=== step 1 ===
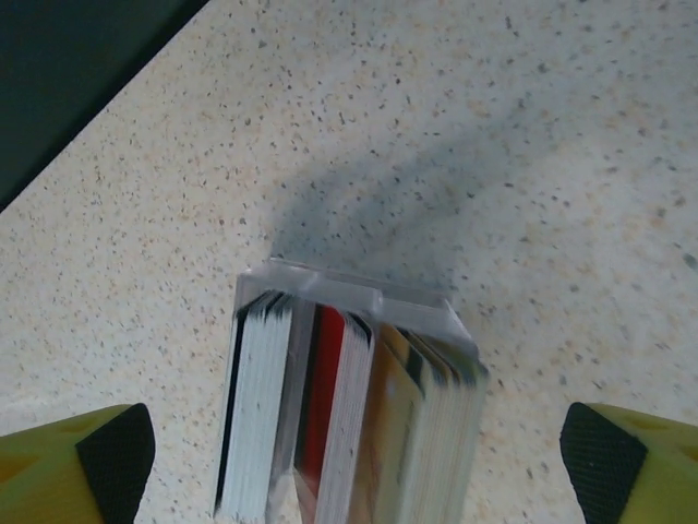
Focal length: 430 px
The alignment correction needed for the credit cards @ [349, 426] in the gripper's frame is 2 millimetres left and 31 millimetres down.
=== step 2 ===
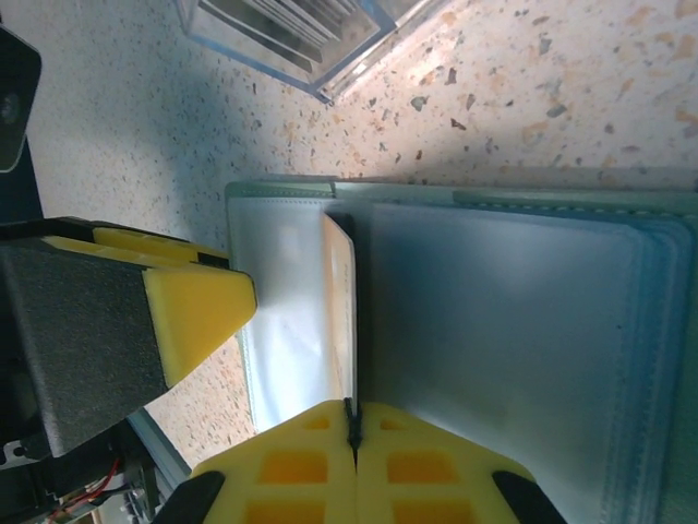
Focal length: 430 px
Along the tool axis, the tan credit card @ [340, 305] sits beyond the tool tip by 29 millimetres.
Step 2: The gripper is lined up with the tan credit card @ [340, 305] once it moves 4 millimetres left and 13 millimetres up.
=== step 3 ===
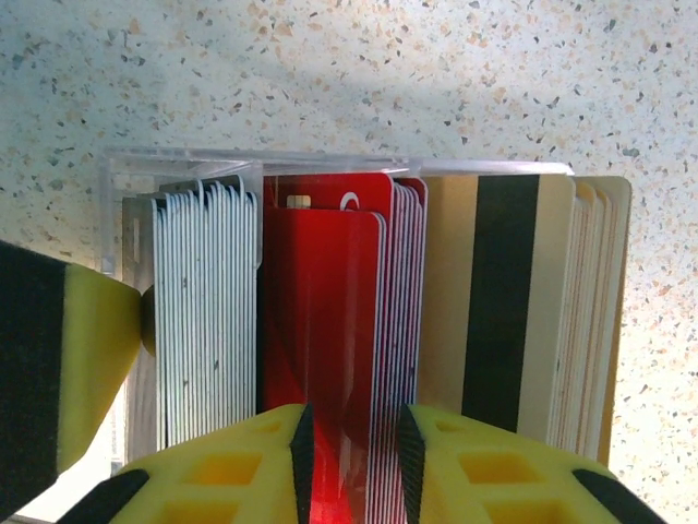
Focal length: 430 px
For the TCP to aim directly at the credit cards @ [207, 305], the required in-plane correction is 30 millimetres left and 27 millimetres up.
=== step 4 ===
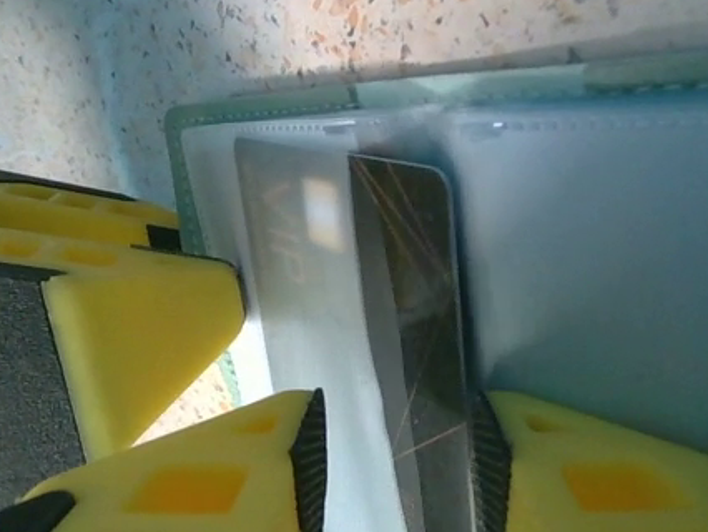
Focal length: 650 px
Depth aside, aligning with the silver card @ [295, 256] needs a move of 20 millimetres left and 4 millimetres up.
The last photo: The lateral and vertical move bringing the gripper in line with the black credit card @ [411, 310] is 2 millimetres right and 9 millimetres up.
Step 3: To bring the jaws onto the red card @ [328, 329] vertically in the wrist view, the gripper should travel 19 millimetres up.
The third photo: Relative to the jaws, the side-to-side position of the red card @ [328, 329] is 6 millimetres left.
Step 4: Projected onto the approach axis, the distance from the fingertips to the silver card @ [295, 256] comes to 37 millimetres.
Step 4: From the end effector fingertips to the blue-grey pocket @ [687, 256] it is 47 millimetres.
